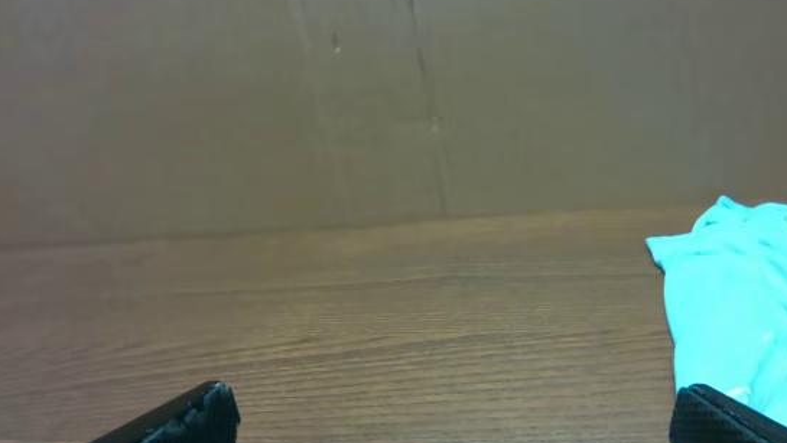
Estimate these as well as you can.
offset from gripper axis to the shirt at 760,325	Right 238mm, then down 143mm
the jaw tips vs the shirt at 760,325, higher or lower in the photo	Lower
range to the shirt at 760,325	363mm
